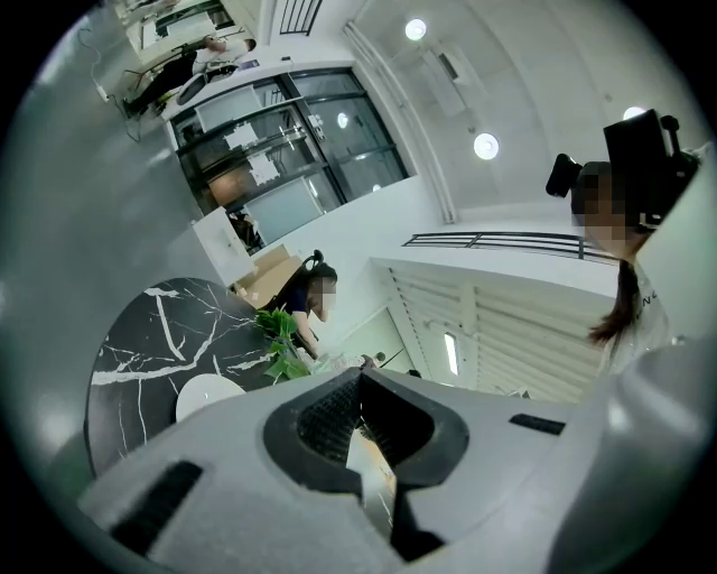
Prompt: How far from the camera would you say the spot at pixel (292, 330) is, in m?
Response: About 0.584 m from the camera.

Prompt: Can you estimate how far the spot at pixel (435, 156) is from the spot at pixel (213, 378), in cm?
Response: Around 478.1 cm, point to point.

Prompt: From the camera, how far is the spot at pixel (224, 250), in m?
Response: Roughly 2.008 m.

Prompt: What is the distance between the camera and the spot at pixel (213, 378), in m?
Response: That's 0.171 m.

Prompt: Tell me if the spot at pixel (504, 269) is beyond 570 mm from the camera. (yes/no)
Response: Yes.

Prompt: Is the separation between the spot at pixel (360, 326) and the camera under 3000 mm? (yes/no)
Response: No.

